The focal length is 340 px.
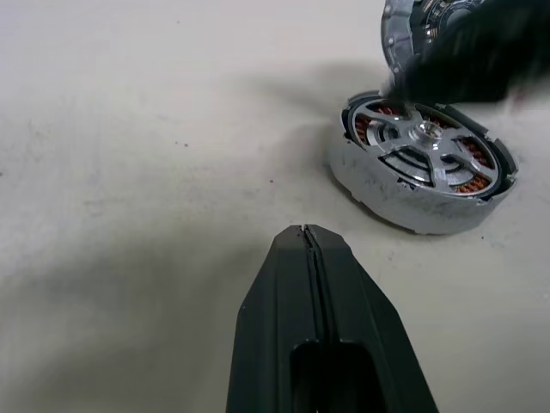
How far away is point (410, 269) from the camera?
0.496ft

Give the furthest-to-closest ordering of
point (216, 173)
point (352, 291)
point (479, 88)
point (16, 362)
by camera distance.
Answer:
point (216, 173)
point (479, 88)
point (16, 362)
point (352, 291)

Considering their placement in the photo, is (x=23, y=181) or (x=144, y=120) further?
(x=144, y=120)

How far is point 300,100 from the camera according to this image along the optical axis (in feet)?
0.747

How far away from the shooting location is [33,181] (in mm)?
152

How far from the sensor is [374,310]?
0.063 metres

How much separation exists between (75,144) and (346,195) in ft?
0.469

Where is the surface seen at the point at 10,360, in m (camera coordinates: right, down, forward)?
(-0.083, 0.048, 0.104)

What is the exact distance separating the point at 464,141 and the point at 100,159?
0.623ft

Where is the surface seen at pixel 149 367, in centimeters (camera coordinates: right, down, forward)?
(-4.0, 5.2, 10.7)

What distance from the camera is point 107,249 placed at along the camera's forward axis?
0.442 ft

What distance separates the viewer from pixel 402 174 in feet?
0.501

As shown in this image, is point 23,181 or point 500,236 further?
point 500,236

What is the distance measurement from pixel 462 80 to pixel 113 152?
0.541 ft

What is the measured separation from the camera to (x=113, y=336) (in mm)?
112

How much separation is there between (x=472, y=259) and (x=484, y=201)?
0.096ft

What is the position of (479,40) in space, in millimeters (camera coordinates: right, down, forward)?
(76, -62, 122)

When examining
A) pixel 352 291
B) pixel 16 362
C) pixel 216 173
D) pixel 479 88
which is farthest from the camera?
pixel 216 173

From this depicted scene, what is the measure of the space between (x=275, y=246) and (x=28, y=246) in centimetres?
10.9

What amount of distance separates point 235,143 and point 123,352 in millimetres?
120

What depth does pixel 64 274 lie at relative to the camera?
4.91 inches

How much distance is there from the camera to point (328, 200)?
17.2cm

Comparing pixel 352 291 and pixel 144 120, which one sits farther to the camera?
pixel 144 120
